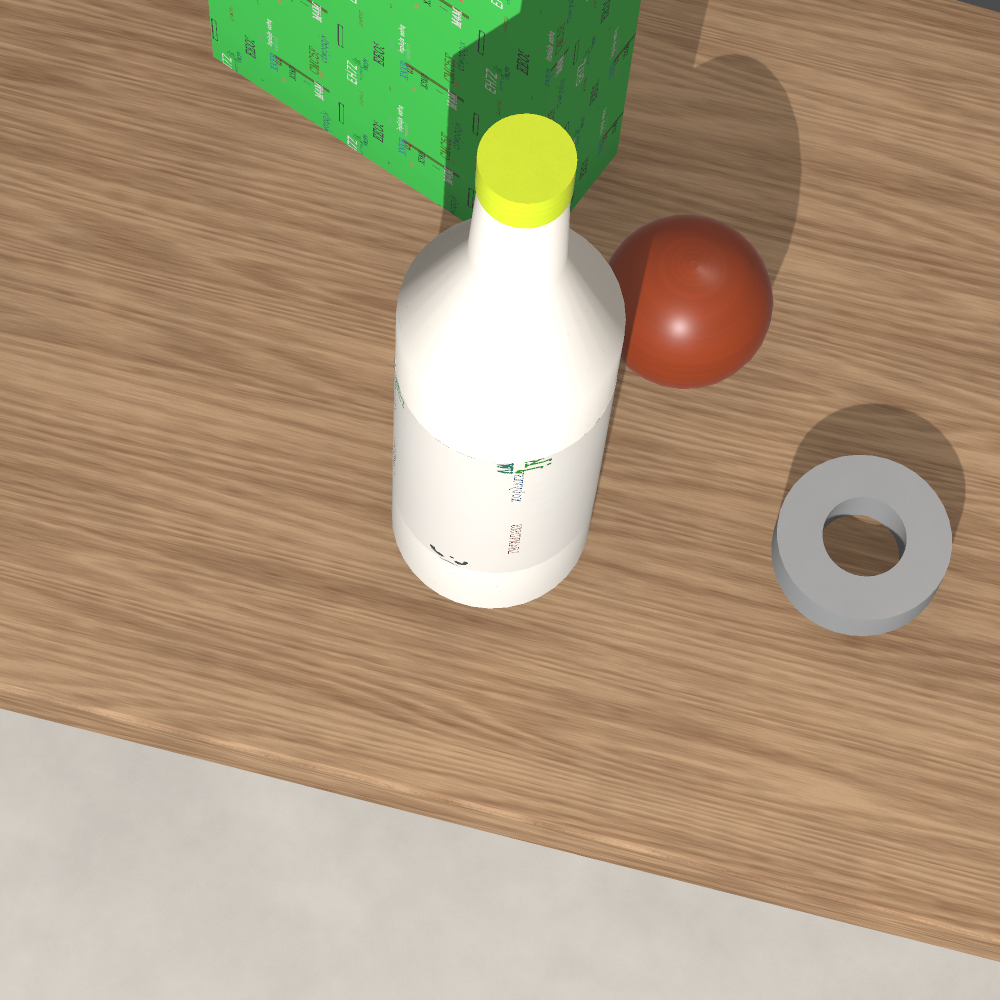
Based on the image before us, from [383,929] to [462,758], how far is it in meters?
0.699

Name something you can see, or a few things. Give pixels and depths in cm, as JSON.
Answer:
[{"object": "bottle", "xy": [504, 380], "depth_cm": 106.4}]

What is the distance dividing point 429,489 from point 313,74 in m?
0.208

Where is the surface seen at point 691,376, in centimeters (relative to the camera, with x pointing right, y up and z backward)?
(7.2, 4.7, -124.7)

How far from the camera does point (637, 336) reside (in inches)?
48.82

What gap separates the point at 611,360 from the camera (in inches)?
42.68

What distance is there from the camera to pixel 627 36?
4.006 ft

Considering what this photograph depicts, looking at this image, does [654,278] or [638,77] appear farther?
[638,77]

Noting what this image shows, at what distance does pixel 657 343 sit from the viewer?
123.7 centimetres

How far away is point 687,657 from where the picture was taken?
124.7 centimetres

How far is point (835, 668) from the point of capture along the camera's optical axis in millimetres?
1248

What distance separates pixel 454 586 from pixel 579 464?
0.114 meters

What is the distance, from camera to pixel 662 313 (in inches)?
48.51

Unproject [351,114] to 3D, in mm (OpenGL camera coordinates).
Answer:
(-58, 151, -1291)

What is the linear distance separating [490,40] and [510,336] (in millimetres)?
157

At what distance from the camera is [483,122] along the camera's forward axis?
4.007 ft

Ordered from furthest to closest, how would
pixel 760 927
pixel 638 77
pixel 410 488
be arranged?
1. pixel 760 927
2. pixel 638 77
3. pixel 410 488

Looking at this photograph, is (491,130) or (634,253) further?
(634,253)
